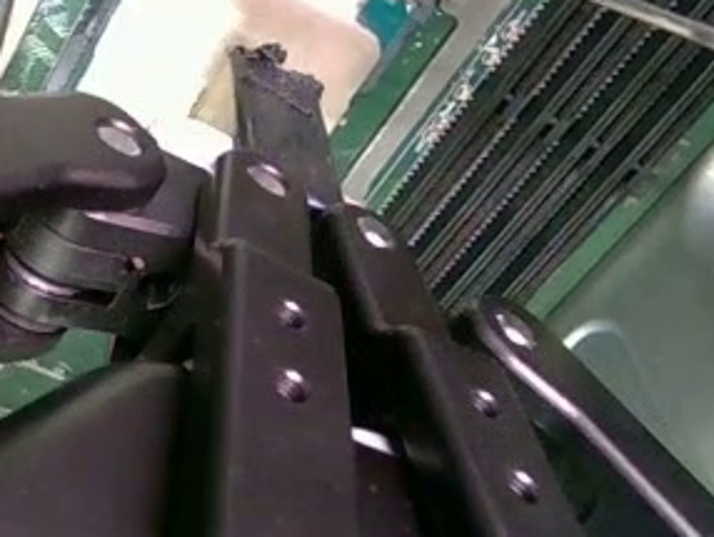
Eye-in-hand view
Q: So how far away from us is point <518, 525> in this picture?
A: It's roughly 8.7 centimetres from the lens.
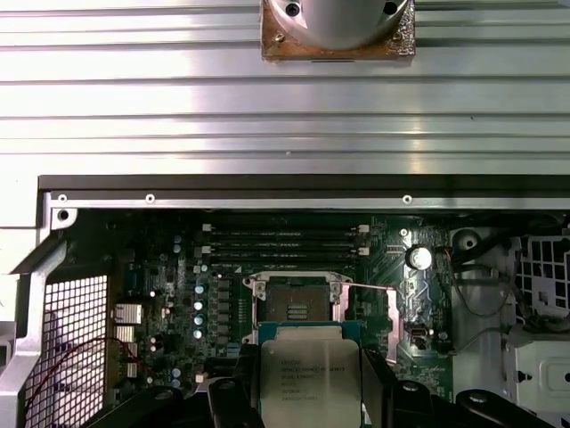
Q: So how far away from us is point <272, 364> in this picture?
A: It's roughly 15.0 centimetres from the lens.
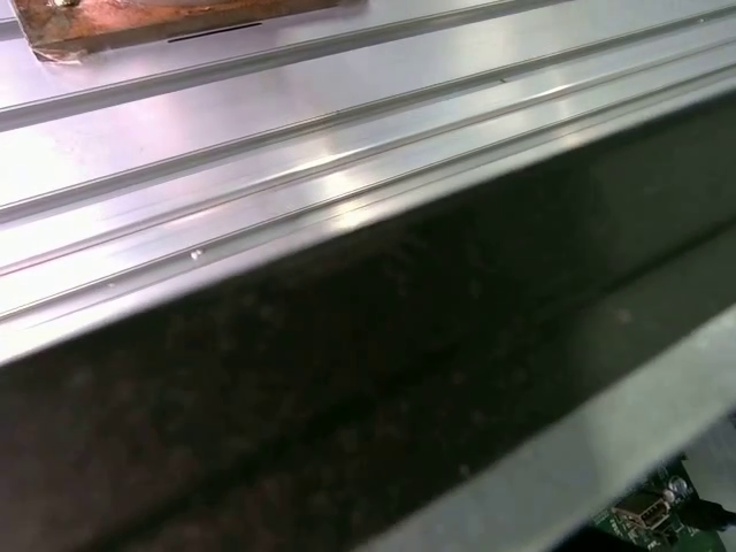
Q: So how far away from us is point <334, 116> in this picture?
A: It's roughly 22.1 centimetres from the lens.
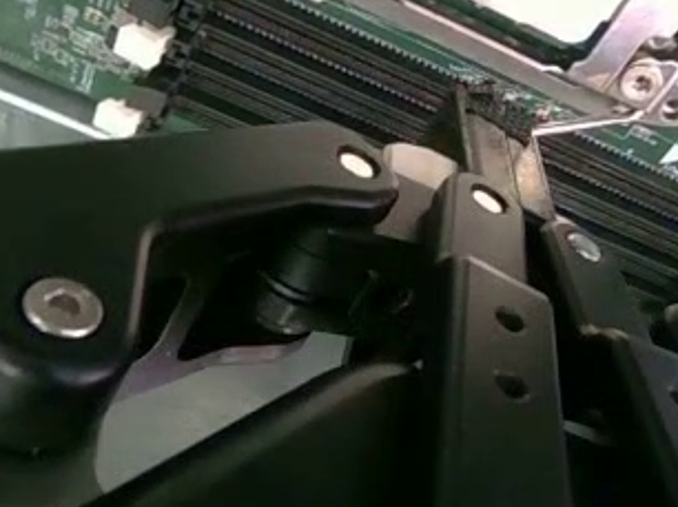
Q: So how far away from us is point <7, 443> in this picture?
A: It's roughly 7.5 centimetres from the lens.
